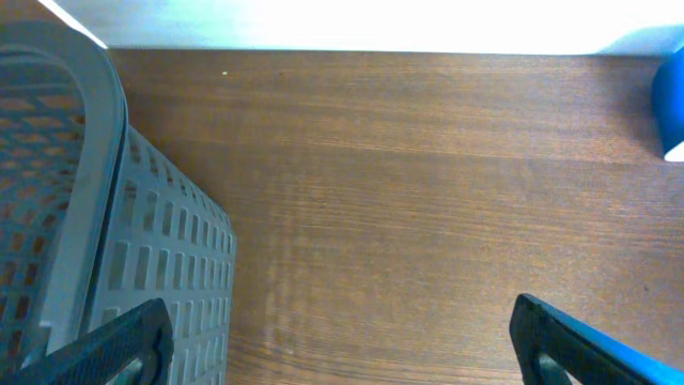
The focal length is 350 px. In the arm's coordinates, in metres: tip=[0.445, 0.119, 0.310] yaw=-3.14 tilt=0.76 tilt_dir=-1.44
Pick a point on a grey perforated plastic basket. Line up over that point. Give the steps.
Grey perforated plastic basket: pixel (118, 235)
Spot straight below the gripper: (373, 304)
Error right in the picture ≈ -0.134 m
Error up in the picture ≈ 0.036 m
Picture right, in the arm's axes = (cos(yaw), sin(yaw)) = (cos(-3.14), sin(-3.14)) = (-1.000, -0.002)
Picture up, in the arm's axes = (-sin(yaw), cos(yaw)) = (0.002, -1.000)
Move = error right · picture right + error up · picture up = -0.134 · (-1.000, -0.002) + 0.036 · (0.002, -1.000) = (0.134, -0.036) m
Goal = tip + move = (0.445, 0.119) + (0.134, -0.036) = (0.579, 0.083) m
Length of the move = √(0.134² + (-0.036)²) = 0.139 m
Lined up already (within 0.02 m)? 0.139 ≥ 0.02, so no
